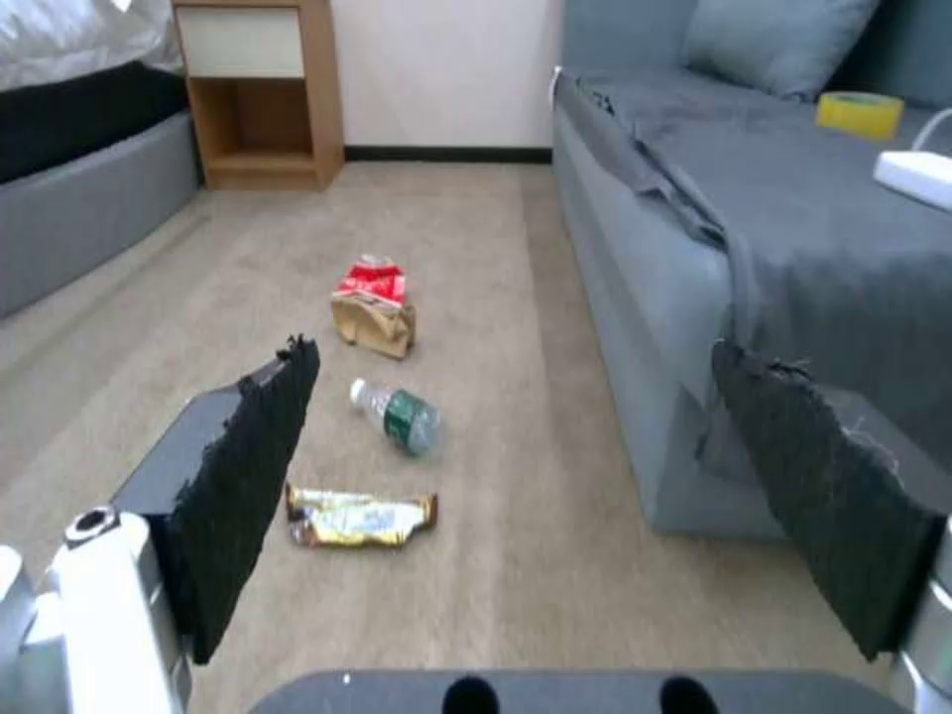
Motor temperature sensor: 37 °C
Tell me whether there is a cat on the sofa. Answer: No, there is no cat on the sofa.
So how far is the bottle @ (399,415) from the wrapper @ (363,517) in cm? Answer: 13.0
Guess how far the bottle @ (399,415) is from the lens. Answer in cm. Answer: 72.1
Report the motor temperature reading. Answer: 37 °C
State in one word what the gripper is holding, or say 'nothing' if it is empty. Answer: Nothing
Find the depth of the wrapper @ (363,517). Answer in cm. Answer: 63.9
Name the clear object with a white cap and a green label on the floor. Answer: It is a plastic bottle.
